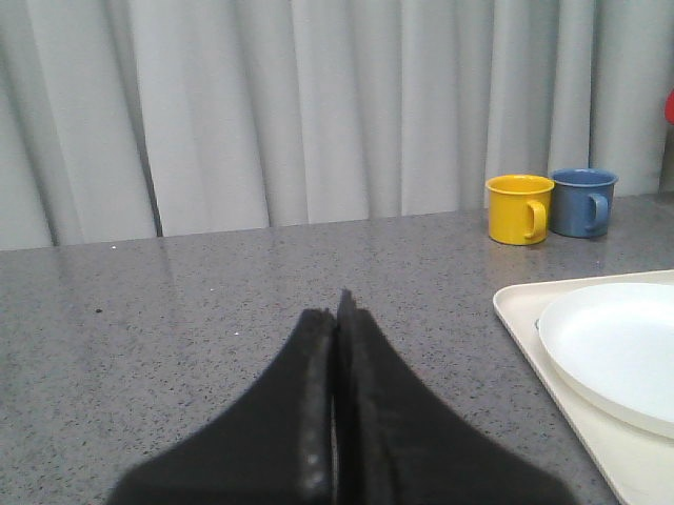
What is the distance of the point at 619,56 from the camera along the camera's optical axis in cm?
69.6

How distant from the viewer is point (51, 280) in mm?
635

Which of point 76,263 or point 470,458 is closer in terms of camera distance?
point 470,458

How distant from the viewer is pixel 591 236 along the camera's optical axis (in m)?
0.632

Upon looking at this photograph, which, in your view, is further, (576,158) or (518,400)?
(576,158)

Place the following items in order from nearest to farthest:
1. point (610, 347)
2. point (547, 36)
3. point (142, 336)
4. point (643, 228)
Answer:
point (610, 347) < point (142, 336) < point (643, 228) < point (547, 36)

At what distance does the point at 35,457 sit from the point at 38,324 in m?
0.210

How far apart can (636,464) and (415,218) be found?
18.64 inches

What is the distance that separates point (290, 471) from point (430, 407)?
2.7 cm

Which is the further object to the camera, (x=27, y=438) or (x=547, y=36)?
(x=547, y=36)

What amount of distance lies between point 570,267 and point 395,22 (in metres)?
0.376

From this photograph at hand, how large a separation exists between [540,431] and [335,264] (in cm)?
32.0

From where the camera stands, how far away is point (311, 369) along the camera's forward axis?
0.089 meters

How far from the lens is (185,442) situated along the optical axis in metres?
0.066

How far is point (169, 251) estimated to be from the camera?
692 mm

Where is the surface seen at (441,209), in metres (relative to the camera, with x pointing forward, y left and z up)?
(0.765, -0.154, 0.029)

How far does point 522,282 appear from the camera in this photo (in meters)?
0.539

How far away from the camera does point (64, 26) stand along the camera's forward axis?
2.099 ft

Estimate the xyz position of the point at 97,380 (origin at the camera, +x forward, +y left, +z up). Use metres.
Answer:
(0.433, 0.200, -0.126)

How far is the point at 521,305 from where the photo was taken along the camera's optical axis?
1.608 ft

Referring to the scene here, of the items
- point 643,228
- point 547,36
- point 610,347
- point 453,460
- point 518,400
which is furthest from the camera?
point 547,36

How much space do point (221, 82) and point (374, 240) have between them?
28.7 cm

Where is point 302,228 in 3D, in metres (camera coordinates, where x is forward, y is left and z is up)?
(0.743, 0.051, 0.000)
